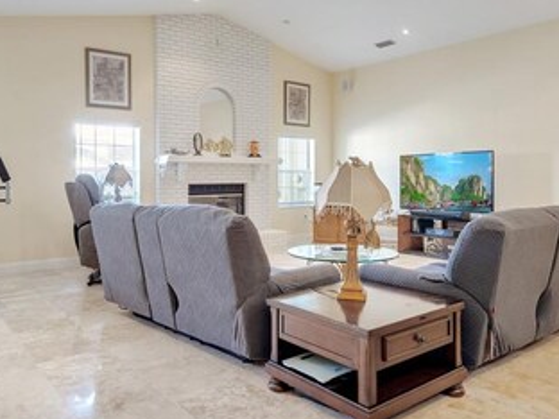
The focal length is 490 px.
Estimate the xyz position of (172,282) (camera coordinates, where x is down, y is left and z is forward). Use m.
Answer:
(0.46, 0.71, 3.25)

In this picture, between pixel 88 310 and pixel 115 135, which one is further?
pixel 115 135

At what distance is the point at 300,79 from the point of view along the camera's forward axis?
27.3ft

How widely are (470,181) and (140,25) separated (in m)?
4.88

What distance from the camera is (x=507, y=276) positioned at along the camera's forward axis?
111 inches

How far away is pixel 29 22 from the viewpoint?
5476mm

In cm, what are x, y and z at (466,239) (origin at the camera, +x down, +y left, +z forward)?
(14, -99, 274)

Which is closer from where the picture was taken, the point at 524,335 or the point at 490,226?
the point at 490,226

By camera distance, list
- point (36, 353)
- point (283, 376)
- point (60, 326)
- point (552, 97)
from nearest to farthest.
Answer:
point (283, 376)
point (36, 353)
point (60, 326)
point (552, 97)

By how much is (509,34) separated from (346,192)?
17.0 ft

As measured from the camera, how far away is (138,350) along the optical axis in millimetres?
3207

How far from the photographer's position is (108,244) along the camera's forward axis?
3798 mm

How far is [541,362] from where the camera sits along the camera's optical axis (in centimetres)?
314

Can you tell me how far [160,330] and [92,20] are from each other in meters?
4.30

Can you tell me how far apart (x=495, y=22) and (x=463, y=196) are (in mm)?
2258

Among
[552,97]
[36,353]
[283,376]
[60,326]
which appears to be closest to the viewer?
[283,376]

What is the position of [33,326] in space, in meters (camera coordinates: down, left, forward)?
(0.87, 1.86, 3.67)

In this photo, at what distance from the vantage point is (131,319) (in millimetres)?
3874

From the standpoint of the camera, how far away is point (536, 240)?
2.93m

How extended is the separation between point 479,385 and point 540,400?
281 mm

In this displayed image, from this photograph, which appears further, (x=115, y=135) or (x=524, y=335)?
(x=115, y=135)

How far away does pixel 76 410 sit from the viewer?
94.4 inches

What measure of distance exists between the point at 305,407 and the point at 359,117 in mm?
6496
